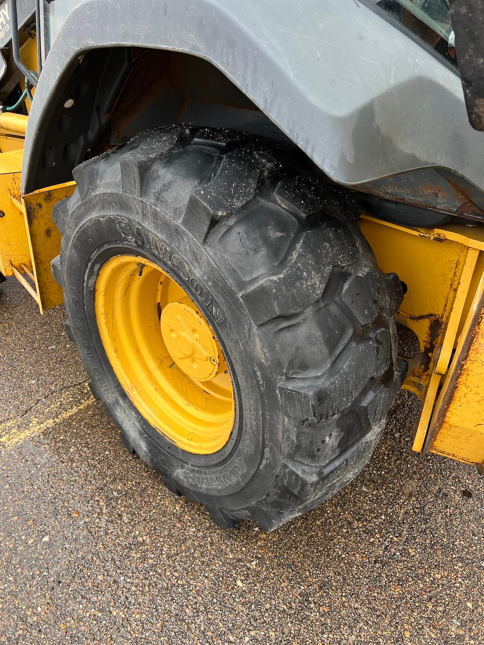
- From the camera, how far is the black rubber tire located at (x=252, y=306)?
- 1.93 m
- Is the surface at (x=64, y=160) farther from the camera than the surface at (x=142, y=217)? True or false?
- true
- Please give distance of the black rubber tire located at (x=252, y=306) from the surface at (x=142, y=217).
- 0.43 m
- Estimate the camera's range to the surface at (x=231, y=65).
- 1.69 m
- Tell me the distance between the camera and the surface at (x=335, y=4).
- 1.71 m
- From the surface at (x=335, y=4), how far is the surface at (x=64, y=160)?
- 1.20 m
